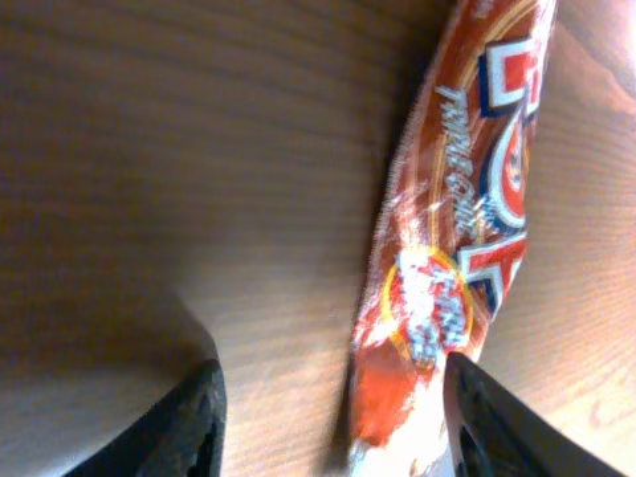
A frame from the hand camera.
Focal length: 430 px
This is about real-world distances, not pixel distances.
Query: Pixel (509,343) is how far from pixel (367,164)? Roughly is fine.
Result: About 5 inches.
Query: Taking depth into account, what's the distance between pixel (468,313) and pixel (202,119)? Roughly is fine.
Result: Just about 3 inches.
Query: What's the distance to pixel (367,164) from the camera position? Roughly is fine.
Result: The depth is 5 inches.
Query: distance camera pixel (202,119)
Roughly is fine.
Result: I'd say 3 inches.
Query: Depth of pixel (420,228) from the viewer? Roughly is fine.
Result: Depth: 4 inches.
